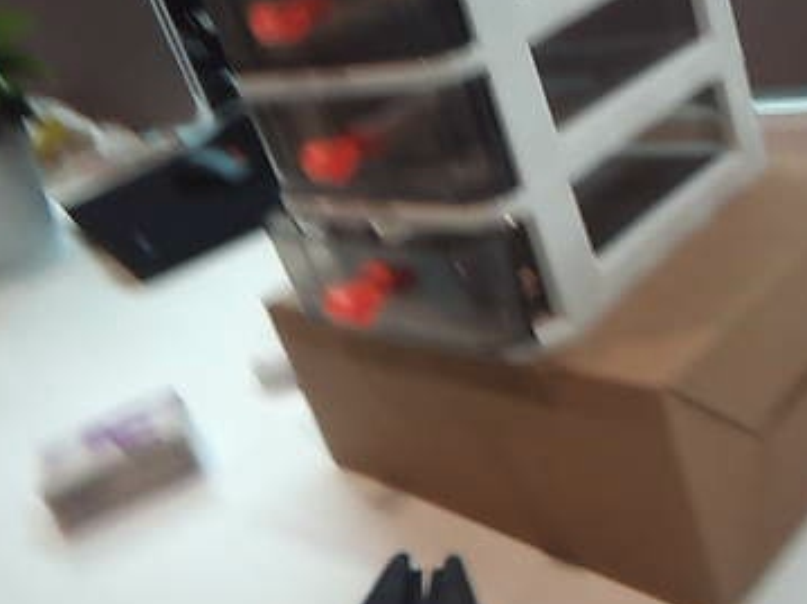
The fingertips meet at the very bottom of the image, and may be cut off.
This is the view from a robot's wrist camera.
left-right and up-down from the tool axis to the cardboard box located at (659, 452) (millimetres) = right by 48, down by 154
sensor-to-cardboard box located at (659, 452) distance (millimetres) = 322
